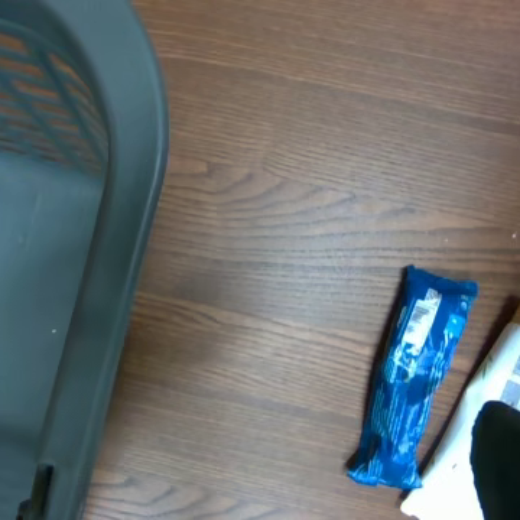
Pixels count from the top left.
<question>Question for the scene: gripper goes 100 mm ahead in its facing direction — is the blue packet at (436, 298) still beyond it? (Y/N)</question>
<answer>Y.</answer>
<question>How far do I need to slide sideways to line up with the blue packet at (436, 298)?</question>
<answer>I'd say 180 mm to the right.</answer>
